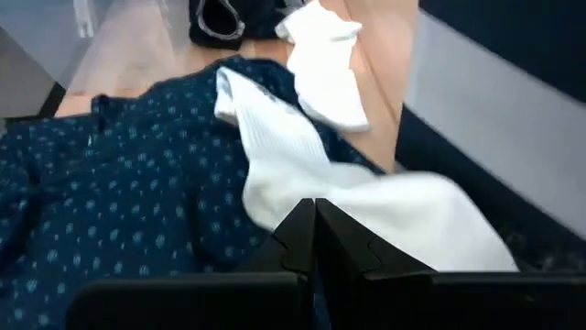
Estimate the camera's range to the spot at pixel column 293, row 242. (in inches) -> Its depth is about 2.8 in.
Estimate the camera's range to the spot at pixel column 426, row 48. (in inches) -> Its depth is about 6.0 in.
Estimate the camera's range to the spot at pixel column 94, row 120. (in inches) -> Its depth is about 10.5 in.
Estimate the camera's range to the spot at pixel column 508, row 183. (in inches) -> Its depth is about 6.2 in.
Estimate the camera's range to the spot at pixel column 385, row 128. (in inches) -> Its depth is about 11.9 in.
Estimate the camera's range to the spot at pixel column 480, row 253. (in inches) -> Its depth is about 6.1 in.
